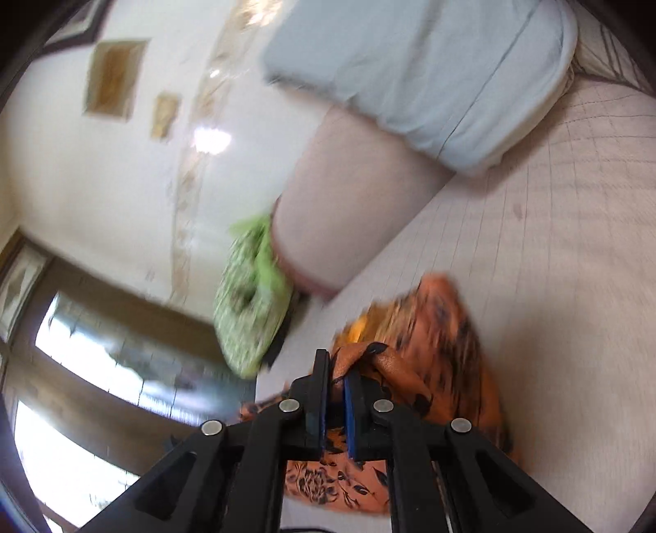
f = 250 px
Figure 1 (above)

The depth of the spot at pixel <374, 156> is fifteen inches.
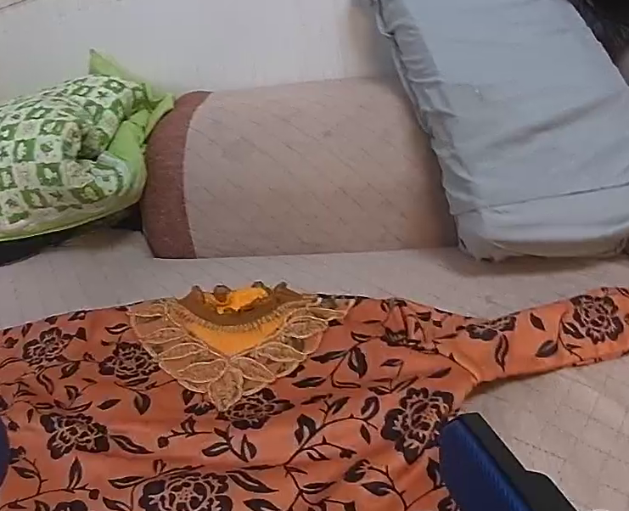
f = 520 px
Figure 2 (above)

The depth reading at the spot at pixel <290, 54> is forty inches.
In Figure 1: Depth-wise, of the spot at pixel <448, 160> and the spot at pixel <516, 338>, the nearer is the spot at pixel <516, 338>.
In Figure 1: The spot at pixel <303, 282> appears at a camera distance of twenty-four inches.
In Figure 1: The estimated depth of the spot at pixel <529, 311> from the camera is eight inches.
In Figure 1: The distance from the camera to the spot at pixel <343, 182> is seventeen inches.
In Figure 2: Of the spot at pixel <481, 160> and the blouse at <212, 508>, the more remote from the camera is the spot at pixel <481, 160>.
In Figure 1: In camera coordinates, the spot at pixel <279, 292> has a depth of twenty-four inches.
